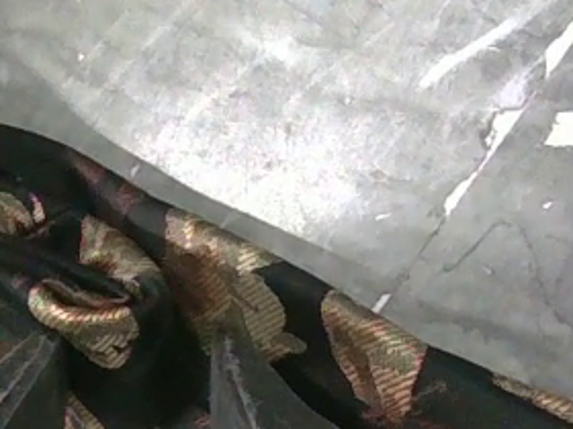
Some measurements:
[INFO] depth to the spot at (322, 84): 14.2 centimetres.
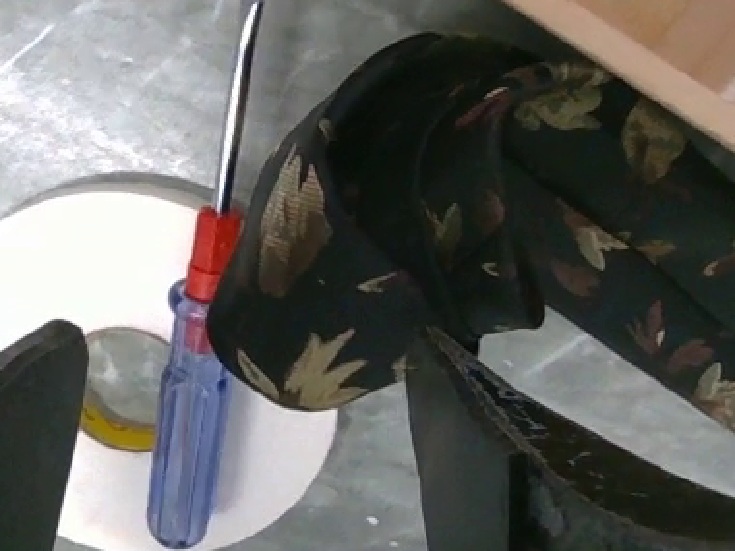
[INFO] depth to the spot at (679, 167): 21.4 centimetres.
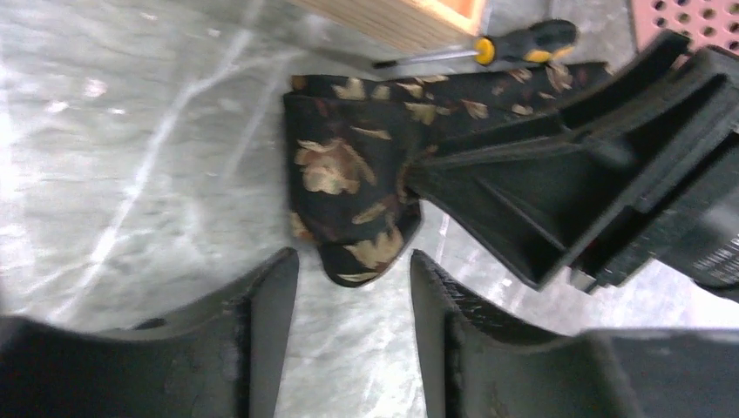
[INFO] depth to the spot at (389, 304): 23.4 centimetres.
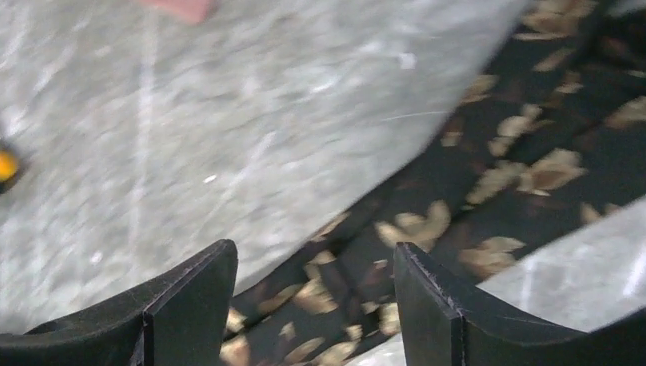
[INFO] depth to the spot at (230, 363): 23.2 centimetres.
